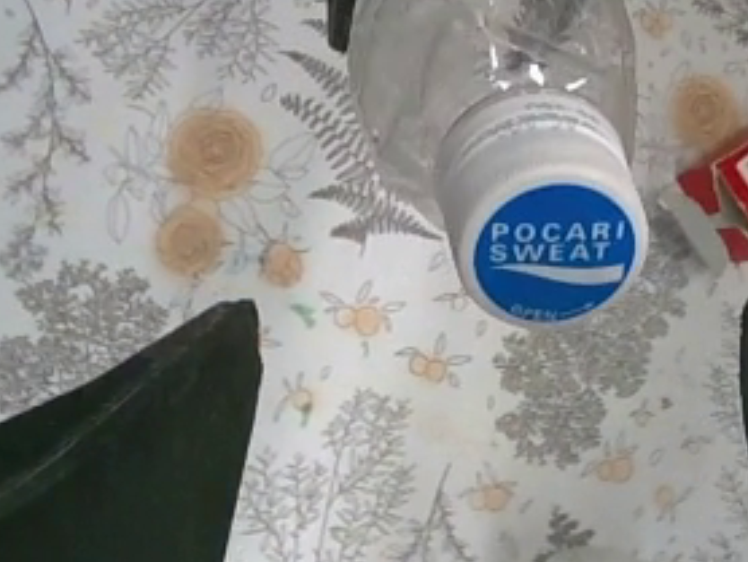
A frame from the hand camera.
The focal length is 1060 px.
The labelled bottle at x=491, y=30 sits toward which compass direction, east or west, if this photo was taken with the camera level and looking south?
West

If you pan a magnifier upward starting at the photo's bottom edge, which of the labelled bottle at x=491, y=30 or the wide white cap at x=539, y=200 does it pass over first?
The wide white cap

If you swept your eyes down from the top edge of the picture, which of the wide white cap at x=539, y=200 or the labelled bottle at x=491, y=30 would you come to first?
The labelled bottle

